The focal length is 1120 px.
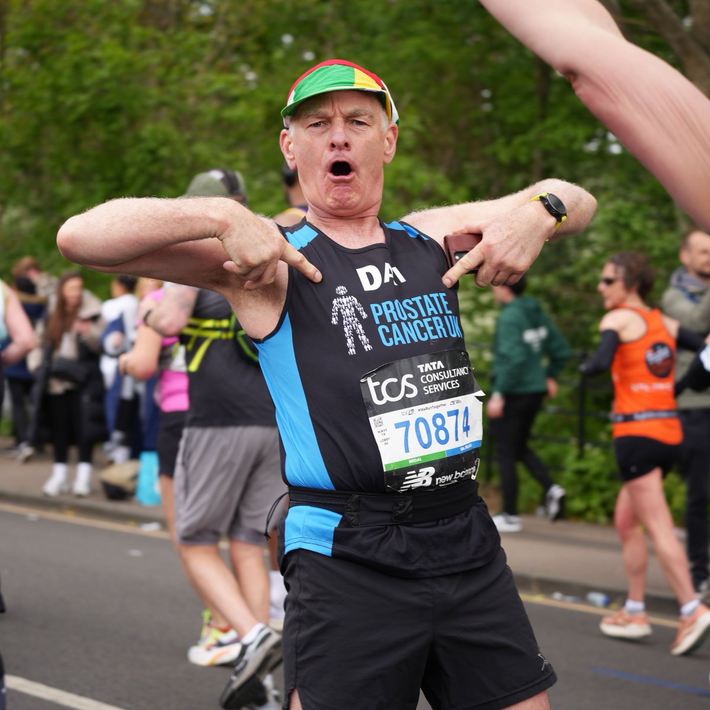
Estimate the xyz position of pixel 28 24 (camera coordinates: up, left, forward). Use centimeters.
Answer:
(411, 406, 1392)

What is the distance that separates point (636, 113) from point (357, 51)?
15015mm

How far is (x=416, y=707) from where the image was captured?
259 centimetres

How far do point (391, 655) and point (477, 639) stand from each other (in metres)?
0.20

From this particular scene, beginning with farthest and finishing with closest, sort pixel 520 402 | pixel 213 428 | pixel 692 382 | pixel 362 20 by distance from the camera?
pixel 362 20 → pixel 520 402 → pixel 213 428 → pixel 692 382

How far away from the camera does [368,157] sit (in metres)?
2.71

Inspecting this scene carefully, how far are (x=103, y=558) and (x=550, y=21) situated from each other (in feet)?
24.8

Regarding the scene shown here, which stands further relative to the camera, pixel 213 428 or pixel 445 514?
pixel 213 428

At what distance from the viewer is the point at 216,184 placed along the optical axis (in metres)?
5.26

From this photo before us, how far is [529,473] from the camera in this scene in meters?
9.70

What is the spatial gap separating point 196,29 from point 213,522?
12289 millimetres

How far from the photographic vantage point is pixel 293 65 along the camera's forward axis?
592 inches

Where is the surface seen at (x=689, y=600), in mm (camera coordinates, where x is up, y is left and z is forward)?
(-1295, -1762, 5898)

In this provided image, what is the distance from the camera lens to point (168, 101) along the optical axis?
14.0 metres

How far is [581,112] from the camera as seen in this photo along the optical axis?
529 inches

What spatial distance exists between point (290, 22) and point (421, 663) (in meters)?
15.0

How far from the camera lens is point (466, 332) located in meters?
11.5

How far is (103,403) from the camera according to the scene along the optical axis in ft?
36.9

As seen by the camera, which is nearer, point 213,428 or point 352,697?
point 352,697

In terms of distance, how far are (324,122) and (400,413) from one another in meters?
0.72

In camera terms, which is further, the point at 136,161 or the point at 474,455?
the point at 136,161

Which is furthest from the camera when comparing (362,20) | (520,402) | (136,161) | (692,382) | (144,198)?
(362,20)

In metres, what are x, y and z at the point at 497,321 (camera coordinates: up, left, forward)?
(0.27, -1.17, 9.21)
